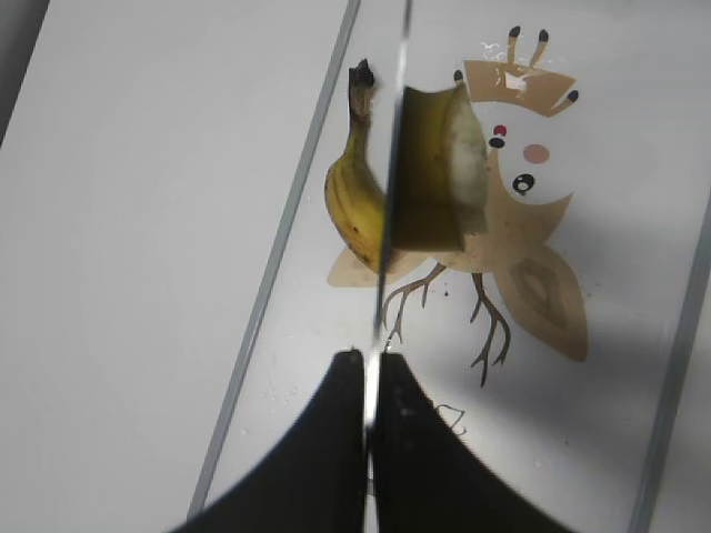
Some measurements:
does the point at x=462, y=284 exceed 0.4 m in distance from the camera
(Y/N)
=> N
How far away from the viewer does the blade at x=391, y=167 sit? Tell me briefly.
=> Depth: 0.313 m.
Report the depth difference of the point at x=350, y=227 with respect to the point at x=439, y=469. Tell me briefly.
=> Something like 0.210 m.
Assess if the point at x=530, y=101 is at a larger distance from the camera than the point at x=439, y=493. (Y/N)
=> Y
